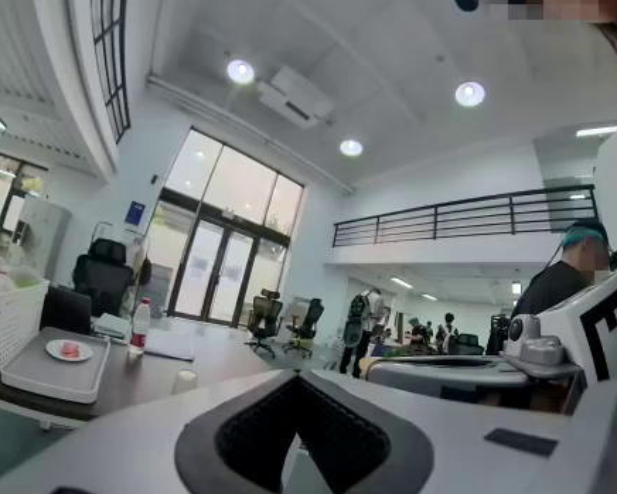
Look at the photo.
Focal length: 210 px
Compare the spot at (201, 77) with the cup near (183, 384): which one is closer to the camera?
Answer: cup near (183, 384)
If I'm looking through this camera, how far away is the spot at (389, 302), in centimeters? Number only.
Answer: 710.9
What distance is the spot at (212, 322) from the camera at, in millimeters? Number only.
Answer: 4414
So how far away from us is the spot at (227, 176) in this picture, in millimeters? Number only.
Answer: 4961
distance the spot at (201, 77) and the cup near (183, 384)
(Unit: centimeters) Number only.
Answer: 611.3
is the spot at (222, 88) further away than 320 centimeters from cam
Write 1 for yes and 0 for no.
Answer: 1
